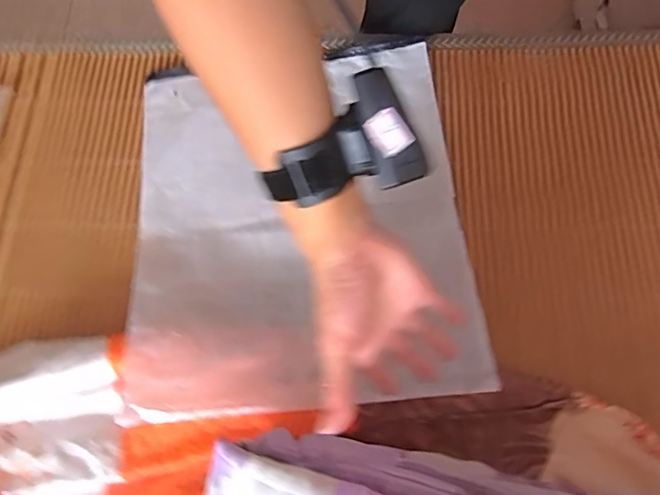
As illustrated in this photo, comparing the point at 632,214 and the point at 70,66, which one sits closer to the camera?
the point at 632,214

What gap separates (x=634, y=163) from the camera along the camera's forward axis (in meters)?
0.57

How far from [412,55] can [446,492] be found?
1.586 ft

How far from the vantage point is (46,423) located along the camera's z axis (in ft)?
1.51

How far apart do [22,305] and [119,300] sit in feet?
0.35

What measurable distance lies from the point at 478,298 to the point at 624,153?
0.26 m

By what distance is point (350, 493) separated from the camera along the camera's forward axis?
11.64 inches

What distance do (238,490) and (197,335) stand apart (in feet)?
0.58

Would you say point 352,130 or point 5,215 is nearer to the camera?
point 352,130

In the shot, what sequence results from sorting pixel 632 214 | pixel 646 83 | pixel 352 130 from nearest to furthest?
pixel 352 130 → pixel 632 214 → pixel 646 83

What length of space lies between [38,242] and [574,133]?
0.63 metres

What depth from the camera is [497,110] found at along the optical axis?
596 mm

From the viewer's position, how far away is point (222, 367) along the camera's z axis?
462 millimetres

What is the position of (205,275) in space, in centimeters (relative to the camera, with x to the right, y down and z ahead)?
(-13.1, 2.9, 52.2)

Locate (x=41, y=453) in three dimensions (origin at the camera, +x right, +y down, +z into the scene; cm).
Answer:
(-25.4, 18.1, 43.7)

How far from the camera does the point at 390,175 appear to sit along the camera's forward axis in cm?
29.5

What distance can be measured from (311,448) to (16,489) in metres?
0.27

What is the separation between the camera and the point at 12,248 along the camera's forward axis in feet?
1.81

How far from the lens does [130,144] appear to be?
1.925ft

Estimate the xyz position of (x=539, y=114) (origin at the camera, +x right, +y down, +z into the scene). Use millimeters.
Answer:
(251, -159, 594)

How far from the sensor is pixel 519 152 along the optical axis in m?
0.58

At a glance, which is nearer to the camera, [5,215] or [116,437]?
[116,437]

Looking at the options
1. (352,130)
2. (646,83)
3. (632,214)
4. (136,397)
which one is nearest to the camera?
(352,130)
